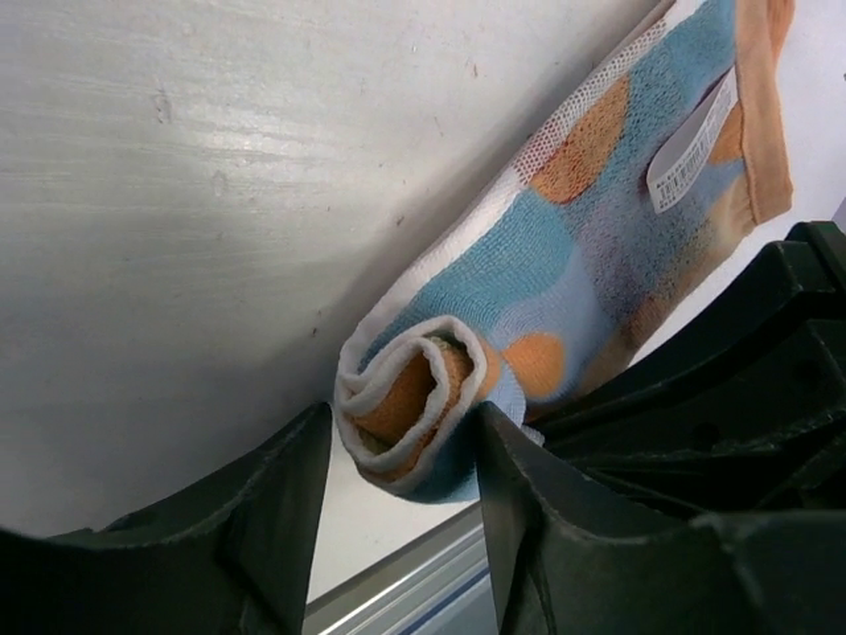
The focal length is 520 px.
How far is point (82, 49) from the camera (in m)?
0.073
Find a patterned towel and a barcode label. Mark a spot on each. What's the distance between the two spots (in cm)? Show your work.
Patterned towel: pixel (533, 303), depth: about 15.8 cm
Barcode label: pixel (677, 166), depth: about 16.9 cm
Offset in the image plane: about 6.8 cm
Depth offset = 16.9 - 15.8 = 1.1 cm
Straight-line distance = sqrt(offset in the image plane^2 + depth offset^2) = sqrt(6.8^2 + 1.1^2) = 6.9 cm
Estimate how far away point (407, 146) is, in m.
0.122
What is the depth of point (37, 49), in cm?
7.0
